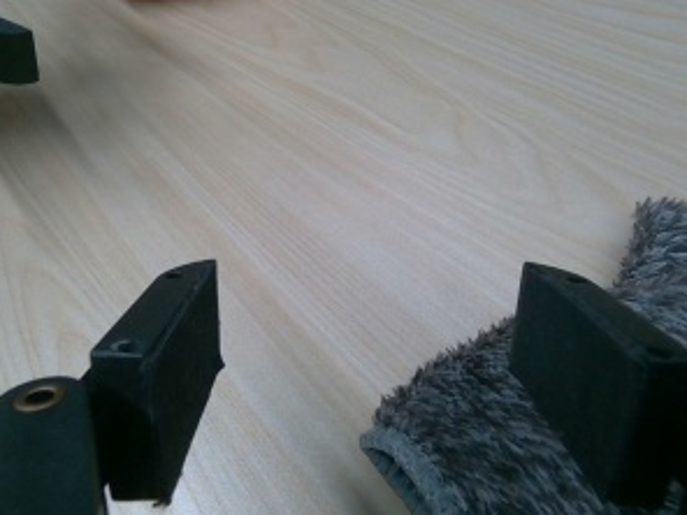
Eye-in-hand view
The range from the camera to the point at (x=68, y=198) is 22.2 centimetres.
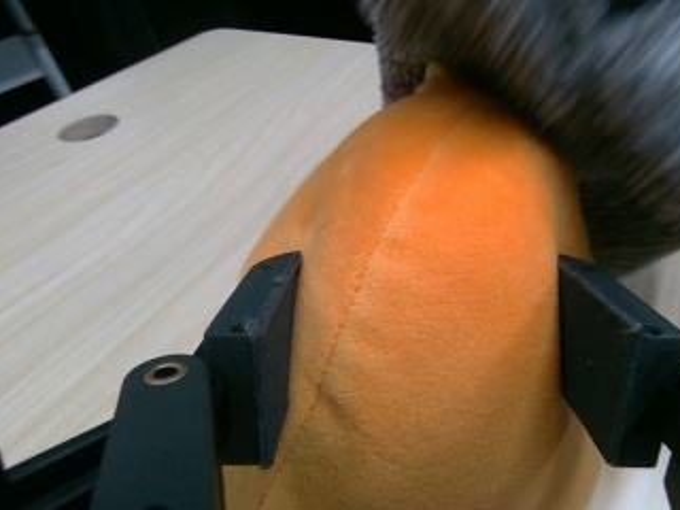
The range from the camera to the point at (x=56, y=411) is 21.3 centimetres.
